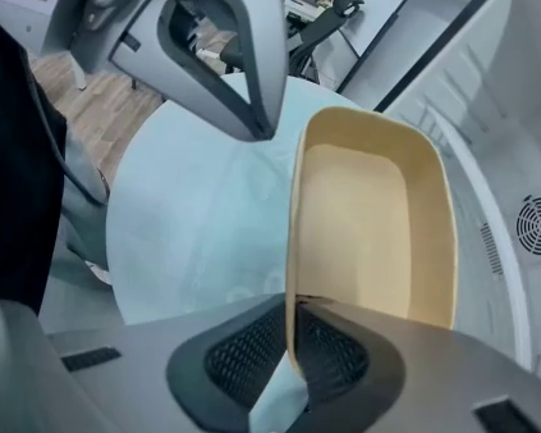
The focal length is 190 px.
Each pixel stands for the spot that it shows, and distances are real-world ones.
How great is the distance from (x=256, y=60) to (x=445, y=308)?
214 millimetres

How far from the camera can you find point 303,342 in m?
0.096

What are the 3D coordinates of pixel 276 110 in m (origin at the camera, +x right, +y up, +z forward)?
(0.003, 0.059, 0.098)

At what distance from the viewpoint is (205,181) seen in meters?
0.332

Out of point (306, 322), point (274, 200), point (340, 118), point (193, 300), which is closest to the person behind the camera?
point (306, 322)

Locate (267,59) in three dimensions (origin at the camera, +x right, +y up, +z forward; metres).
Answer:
(-0.003, 0.081, 0.081)

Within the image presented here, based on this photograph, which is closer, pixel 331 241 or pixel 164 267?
pixel 331 241

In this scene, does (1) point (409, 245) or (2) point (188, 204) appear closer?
(1) point (409, 245)

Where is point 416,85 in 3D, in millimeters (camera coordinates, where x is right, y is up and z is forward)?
(175, 158, 163)

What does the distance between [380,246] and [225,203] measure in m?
0.256

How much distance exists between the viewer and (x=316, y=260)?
138 mm

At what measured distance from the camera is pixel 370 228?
0.474 feet

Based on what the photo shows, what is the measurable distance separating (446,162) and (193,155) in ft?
1.585

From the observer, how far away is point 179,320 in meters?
0.071

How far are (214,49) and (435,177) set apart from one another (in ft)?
8.767

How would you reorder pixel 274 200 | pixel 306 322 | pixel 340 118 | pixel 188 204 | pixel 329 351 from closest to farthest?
pixel 329 351 → pixel 306 322 → pixel 340 118 → pixel 188 204 → pixel 274 200

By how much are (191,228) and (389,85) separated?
4.155ft

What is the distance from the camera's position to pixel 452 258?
0.112 metres

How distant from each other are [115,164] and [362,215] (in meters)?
1.351

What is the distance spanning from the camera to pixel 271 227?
338mm

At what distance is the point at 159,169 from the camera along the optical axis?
0.310m

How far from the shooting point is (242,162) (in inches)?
14.71

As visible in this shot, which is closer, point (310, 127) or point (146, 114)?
point (310, 127)
